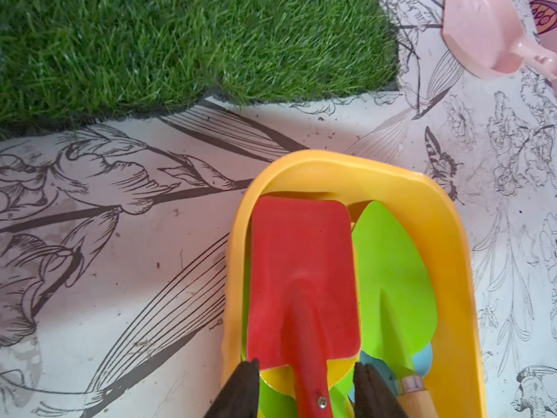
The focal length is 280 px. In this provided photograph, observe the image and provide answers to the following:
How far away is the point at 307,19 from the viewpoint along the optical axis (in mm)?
209

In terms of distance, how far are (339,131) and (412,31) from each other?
0.17m

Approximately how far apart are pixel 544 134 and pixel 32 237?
0.58 metres

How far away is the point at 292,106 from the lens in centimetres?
22.1

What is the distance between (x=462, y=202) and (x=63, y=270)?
13.07 inches

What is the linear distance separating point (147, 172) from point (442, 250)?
0.20 metres

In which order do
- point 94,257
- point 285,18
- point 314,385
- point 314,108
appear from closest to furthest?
point 314,385
point 94,257
point 285,18
point 314,108

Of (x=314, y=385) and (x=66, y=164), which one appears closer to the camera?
(x=314, y=385)

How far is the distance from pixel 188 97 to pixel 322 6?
12.9cm

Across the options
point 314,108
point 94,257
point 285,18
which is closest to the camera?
point 94,257

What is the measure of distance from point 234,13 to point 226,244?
13.6 cm

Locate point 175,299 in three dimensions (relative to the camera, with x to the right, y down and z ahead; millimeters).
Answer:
(-58, 49, 168)

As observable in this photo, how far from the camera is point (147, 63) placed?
15.8 centimetres

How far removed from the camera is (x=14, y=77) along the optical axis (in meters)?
0.14

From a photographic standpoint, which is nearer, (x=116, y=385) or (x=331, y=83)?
(x=116, y=385)

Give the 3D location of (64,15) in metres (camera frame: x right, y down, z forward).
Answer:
(-0.100, -0.086, 0.149)

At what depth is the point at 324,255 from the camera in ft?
0.53

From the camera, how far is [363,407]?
82mm

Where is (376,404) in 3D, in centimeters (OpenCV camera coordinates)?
(2.6, 4.9, 7.2)

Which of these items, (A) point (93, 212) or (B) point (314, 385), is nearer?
(B) point (314, 385)

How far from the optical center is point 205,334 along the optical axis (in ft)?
0.56

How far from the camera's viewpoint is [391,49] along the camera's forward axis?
237 millimetres

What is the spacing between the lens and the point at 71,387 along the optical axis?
0.14m
